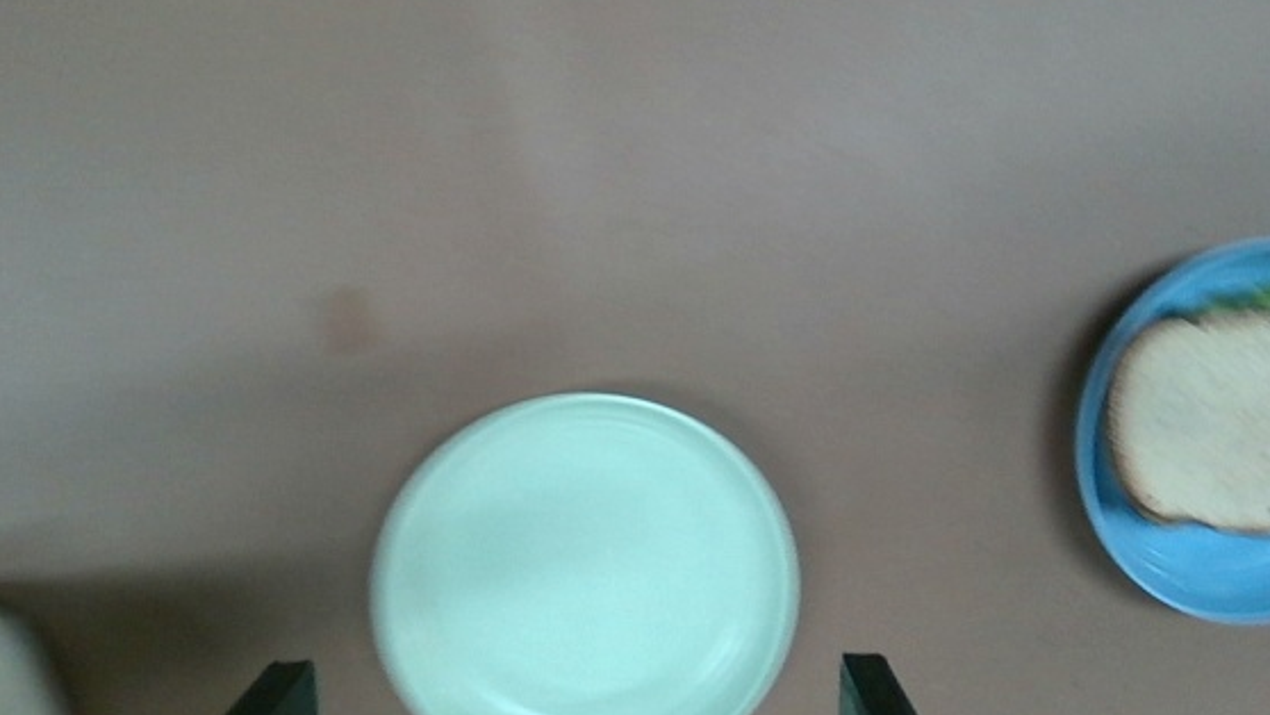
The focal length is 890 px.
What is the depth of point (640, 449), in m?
0.43
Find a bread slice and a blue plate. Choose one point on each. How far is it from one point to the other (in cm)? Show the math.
Bread slice: at (1232, 404), depth ≈ 43.4 cm
Blue plate: at (1216, 574), depth ≈ 46.6 cm
Difference across the image ≈ 9.4 cm
Depth difference = 46.6 - 43.4 = 3.2 cm
Straight-line distance = √(difference across the image² + depth difference²) = √(9.4² + 3.2²) = 9.9 cm
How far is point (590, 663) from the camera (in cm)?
44.3
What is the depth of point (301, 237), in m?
0.41
